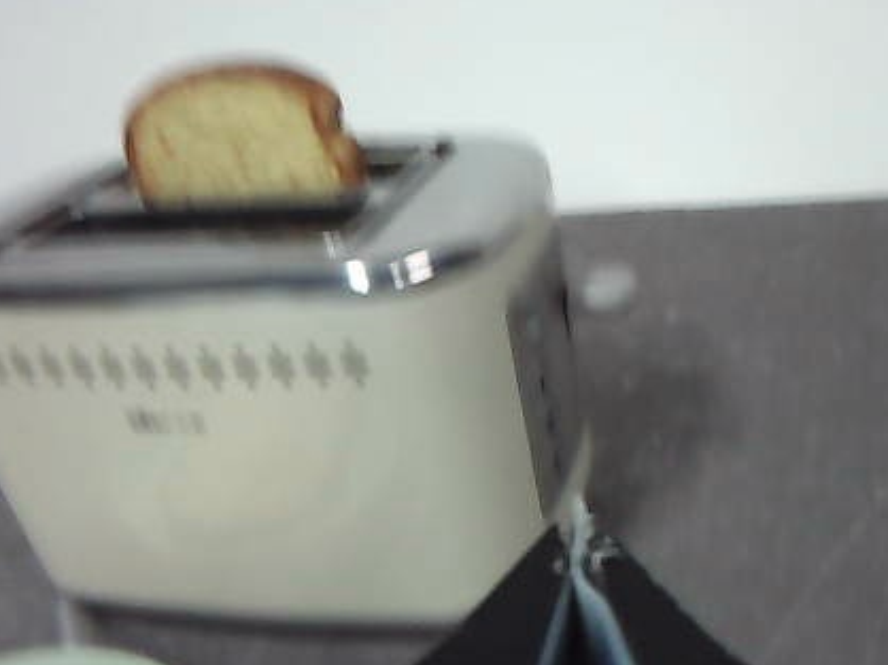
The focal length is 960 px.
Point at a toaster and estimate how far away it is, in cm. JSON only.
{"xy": [275, 408], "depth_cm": 34.9}
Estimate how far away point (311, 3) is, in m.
0.758
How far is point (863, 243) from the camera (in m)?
0.701
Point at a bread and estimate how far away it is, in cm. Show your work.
Location: (228, 132)
Endpoints: (125, 139), (342, 130)
Apparent span = √((342 − 125)² + (139 − 130)²) = 217 px
Real span ≈ 9.6 cm
Distance from the camera = focal length × real span ÷ apparent span = 960 × 9.6 ÷ 217 = 42.5 cm
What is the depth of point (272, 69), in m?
0.389
